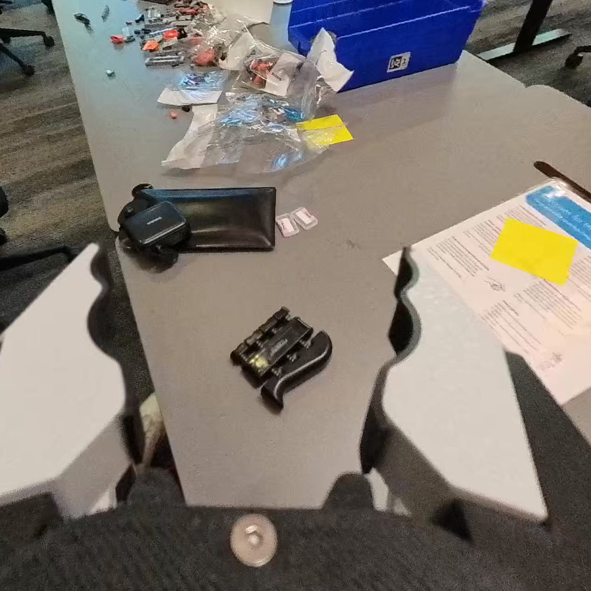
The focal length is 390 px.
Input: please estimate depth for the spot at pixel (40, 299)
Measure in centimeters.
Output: About 9.2 cm.
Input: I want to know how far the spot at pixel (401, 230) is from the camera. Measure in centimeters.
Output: About 51.3 cm.
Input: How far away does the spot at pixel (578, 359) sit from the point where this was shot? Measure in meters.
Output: About 0.420 m.
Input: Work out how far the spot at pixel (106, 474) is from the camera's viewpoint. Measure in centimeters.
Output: About 6.7 cm.
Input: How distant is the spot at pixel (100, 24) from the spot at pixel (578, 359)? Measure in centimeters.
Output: About 123.6 cm.
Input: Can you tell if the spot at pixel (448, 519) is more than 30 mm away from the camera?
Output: Yes.
